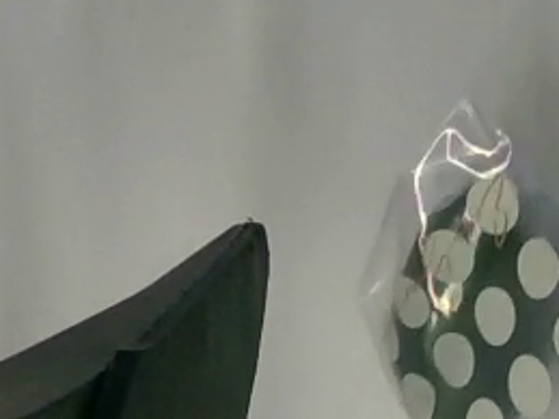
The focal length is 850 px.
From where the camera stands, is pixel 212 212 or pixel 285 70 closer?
pixel 285 70

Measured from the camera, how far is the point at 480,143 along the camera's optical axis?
33.3 centimetres

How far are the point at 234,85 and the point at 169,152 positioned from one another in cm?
6.2

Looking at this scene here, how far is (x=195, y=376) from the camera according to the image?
0.364 ft

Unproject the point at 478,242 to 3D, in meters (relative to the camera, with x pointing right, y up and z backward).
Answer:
(0.079, -0.014, -0.334)

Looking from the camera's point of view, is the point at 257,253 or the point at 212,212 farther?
the point at 212,212

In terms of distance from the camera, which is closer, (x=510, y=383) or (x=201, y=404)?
(x=201, y=404)

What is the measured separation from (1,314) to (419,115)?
1.195 feet

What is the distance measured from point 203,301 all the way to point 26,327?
0.498 m

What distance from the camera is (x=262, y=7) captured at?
402mm

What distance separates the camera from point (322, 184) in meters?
0.394

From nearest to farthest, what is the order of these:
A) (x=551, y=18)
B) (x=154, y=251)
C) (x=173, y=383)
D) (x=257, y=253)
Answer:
(x=173, y=383) → (x=257, y=253) → (x=551, y=18) → (x=154, y=251)

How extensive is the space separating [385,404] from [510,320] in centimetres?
9.0

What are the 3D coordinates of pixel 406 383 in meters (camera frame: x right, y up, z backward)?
(0.055, -0.074, -0.365)

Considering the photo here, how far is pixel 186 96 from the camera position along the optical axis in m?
0.448

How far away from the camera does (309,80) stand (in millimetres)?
389

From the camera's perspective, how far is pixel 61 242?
0.545 metres

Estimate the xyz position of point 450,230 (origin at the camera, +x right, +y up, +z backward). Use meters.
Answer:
(0.070, -0.009, -0.346)

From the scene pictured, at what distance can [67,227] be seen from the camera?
539 millimetres

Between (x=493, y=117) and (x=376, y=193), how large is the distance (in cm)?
6.9

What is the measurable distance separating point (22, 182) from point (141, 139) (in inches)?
4.81

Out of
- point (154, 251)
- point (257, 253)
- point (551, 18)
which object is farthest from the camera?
point (154, 251)

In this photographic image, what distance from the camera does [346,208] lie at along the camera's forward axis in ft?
1.271
